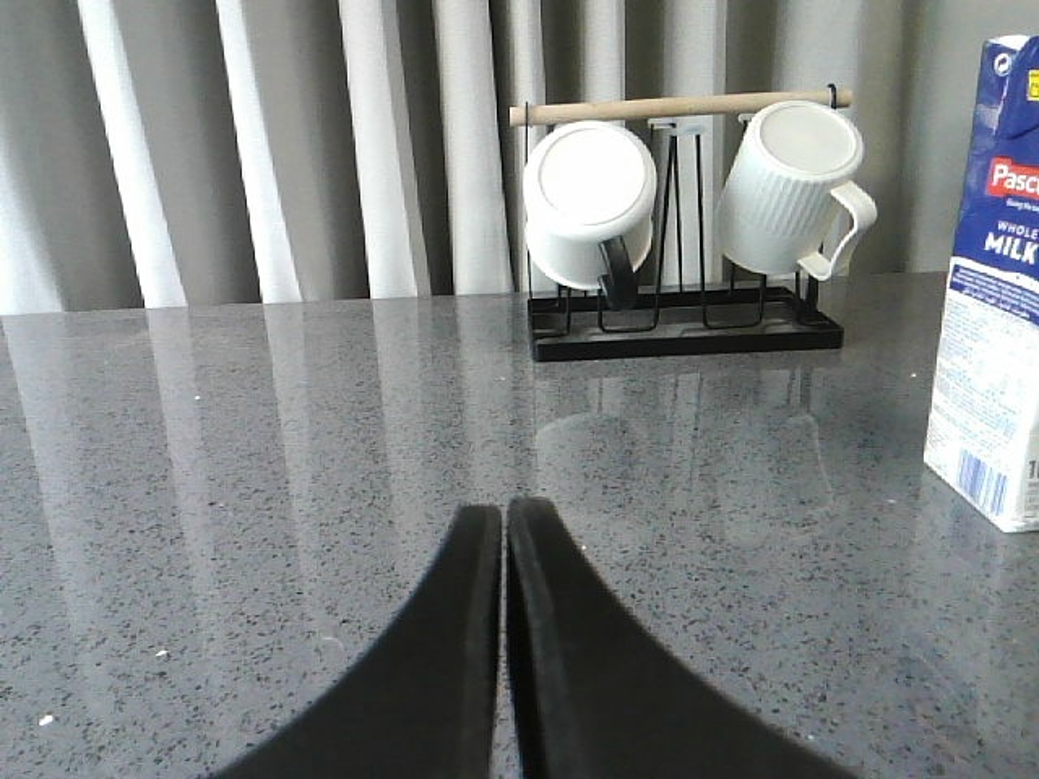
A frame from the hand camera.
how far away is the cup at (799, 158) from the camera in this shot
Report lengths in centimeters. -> Estimated at 50.9 centimeters.
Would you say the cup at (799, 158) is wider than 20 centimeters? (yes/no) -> No.
